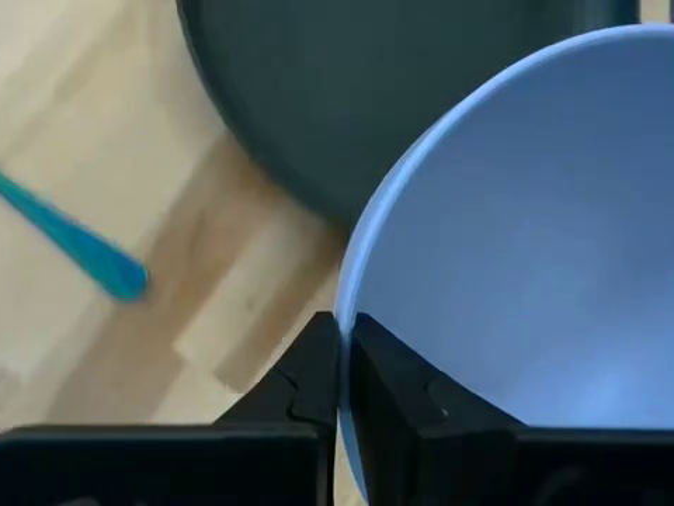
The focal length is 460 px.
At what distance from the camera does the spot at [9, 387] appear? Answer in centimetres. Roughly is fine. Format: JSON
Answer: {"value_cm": 20}
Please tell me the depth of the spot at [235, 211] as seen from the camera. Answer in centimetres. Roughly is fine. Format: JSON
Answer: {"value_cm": 23}
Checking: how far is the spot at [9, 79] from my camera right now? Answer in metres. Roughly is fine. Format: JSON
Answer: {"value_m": 0.19}
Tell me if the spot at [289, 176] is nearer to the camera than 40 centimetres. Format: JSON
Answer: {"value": true}
